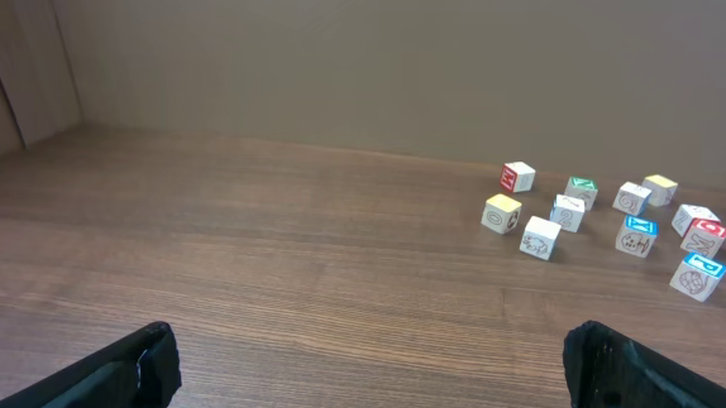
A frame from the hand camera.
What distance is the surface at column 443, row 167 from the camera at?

~59.0 cm

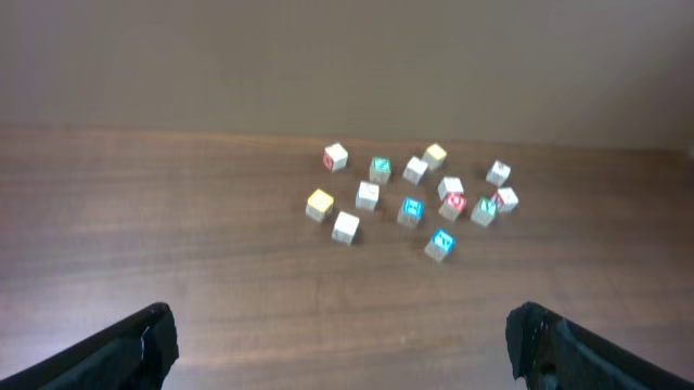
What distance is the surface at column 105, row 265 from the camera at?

~43.2 cm

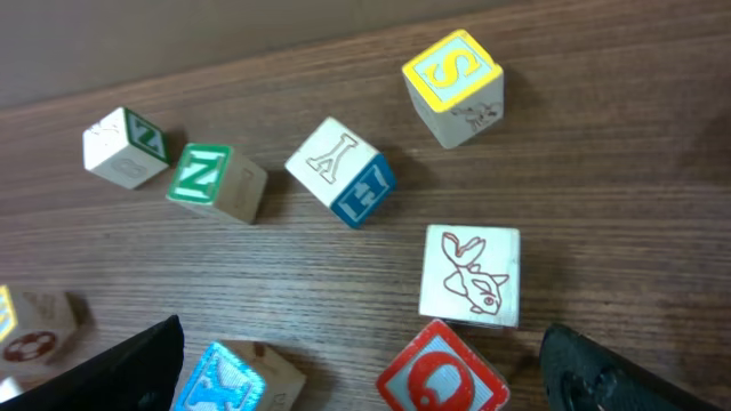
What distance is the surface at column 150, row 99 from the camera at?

~25.3 cm

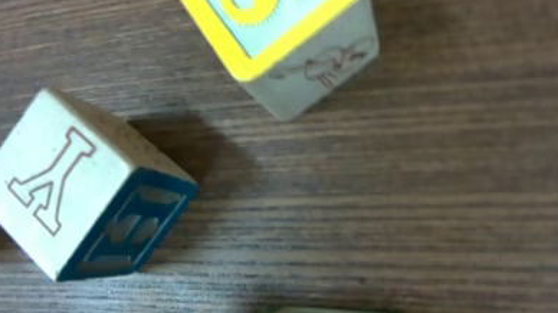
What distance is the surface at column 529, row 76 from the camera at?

~10.3 cm

